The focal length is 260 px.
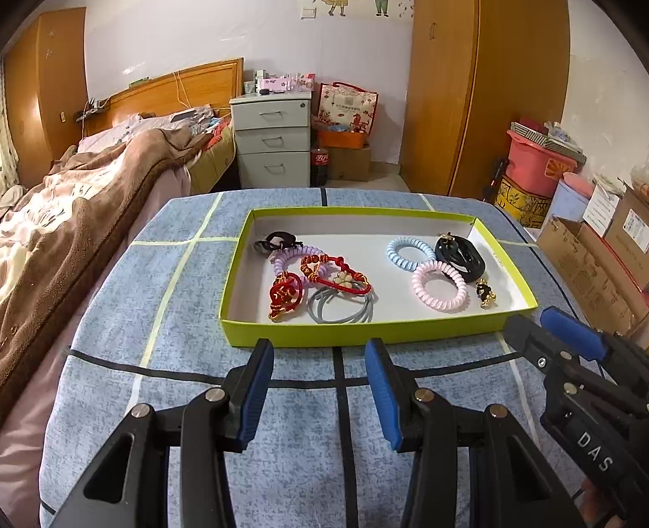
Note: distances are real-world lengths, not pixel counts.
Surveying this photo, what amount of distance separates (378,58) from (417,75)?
0.283 metres

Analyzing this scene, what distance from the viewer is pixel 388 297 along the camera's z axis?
0.732 ft

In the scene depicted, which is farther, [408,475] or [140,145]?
[140,145]

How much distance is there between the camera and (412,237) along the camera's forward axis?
295mm

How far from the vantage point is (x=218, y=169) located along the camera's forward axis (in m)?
1.048

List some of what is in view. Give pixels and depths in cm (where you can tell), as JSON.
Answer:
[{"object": "blue checked cloth", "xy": [162, 291], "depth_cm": 21.5}, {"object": "pink coil band", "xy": [439, 285]}, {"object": "green-rimmed tray", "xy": [366, 334]}]

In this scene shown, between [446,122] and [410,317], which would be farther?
[446,122]

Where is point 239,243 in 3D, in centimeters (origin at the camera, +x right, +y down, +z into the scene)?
(-7.7, -1.9, 22.7)

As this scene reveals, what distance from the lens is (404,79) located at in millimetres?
1307

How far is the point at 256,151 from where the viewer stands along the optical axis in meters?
1.202

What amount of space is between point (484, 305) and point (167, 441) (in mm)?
259

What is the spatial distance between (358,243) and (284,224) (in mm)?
83

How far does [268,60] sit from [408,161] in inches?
43.57

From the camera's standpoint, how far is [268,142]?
1176 mm

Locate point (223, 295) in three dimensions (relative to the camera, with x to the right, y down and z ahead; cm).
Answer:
(-7.3, 2.2, 17.7)

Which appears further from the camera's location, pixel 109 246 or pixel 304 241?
pixel 109 246

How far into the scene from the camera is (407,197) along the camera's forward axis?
1.209ft

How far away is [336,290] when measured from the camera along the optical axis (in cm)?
22.4
